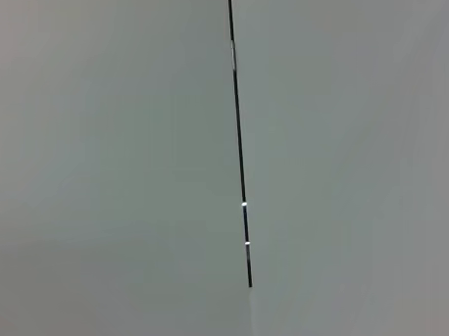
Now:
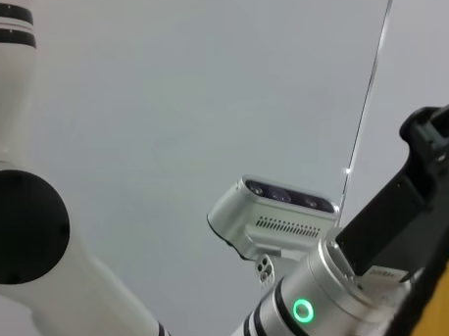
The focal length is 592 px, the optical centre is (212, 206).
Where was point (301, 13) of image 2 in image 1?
[178, 280]
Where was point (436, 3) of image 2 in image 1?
[289, 239]
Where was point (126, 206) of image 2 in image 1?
out of view
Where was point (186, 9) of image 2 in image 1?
[81, 306]
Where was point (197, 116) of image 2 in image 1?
out of view
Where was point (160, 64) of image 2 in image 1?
out of view
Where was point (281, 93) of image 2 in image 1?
out of view
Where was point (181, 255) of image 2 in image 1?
out of view
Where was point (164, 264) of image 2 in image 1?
out of view
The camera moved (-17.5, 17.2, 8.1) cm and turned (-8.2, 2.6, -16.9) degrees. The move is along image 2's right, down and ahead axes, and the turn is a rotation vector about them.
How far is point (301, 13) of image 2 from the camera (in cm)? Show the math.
Same point in image 1: (178, 280)
Lens distortion: small
Without the rotation = (178, 280) rotated by (8.2, -2.6, 16.9) degrees = (144, 179)
Disparity in y = 179 - 13 = 166 px
Pixels from centre = 179 - 206 = -27 px
Depth = (focal length * move down - pixels from centre * move ahead) / disparity = (592 * 17.2 - (-27) * 8.1) / 166 = (10182.4 - (-218.7)) / 166 = 10401.1 / 166 = 62.7 cm
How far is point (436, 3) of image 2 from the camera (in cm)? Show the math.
Same point in image 1: (289, 239)
Lens distortion: small
Without the rotation = (289, 239) rotated by (8.2, -2.6, 16.9) degrees = (262, 172)
Disparity in x = 262 - 436 = -174 px
Pixels from centre = 262 - 212 = 50 px
Depth = (focal length * move right - pixels from centre * move ahead) / disparity = (592 * (-17.5) - 50 * 8.1) / (-174) = (-10360 - 405) / (-174) = -10765 / (-174) = 61.9 cm
